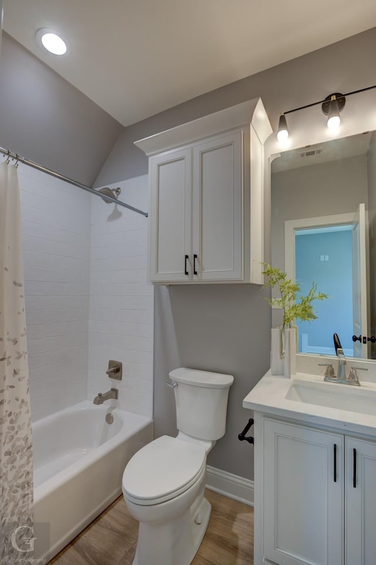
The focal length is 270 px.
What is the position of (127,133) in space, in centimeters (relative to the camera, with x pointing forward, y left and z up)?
(233, 53, 129)

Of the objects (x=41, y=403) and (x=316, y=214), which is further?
(x=41, y=403)

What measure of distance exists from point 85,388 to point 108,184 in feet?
6.13

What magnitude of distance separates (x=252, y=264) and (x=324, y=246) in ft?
1.40

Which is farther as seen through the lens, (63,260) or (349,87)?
(63,260)

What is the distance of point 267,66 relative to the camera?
1716 millimetres

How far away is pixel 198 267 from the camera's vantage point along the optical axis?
1.60 metres

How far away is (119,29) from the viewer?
1.49 metres

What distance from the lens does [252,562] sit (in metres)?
1.33

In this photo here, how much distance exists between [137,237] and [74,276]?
680 mm

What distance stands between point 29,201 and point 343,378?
94.3 inches

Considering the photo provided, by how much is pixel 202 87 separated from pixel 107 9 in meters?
0.74

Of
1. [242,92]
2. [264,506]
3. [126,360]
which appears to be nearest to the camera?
[264,506]

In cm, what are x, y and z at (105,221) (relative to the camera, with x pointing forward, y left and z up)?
(244, 75, 56)

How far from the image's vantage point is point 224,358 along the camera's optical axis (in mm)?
1795

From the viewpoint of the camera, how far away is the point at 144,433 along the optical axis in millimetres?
1987

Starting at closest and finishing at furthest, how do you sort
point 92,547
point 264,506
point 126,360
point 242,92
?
point 264,506, point 92,547, point 242,92, point 126,360

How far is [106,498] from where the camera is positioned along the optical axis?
5.44 ft

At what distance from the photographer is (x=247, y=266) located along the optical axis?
146cm

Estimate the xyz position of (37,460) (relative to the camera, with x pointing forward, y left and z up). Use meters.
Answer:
(1.93, 1.09, -1.29)

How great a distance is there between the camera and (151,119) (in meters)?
2.20

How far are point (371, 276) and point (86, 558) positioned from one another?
2.06 metres

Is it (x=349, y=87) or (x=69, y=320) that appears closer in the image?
(x=349, y=87)
